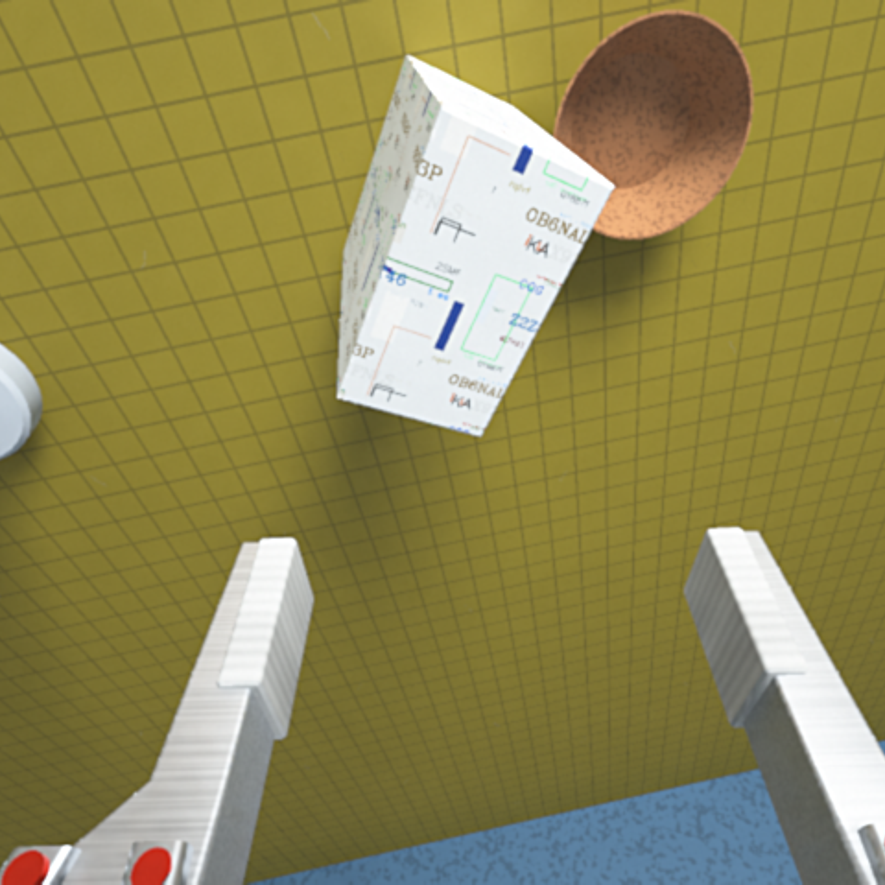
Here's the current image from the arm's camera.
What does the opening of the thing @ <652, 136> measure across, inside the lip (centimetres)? ~9.9 centimeters
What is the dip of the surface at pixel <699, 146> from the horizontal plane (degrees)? ~59 deg
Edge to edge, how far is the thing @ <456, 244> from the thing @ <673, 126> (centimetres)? ~1.3 centimeters
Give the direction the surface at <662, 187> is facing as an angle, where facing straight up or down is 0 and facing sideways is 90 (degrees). ~59 deg
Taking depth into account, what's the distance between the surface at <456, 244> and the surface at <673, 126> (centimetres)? ~20.6 centimeters
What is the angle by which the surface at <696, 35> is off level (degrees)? ~61 deg
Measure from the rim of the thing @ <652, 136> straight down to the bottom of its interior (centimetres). ~3.0 centimeters
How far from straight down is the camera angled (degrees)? ~38 deg
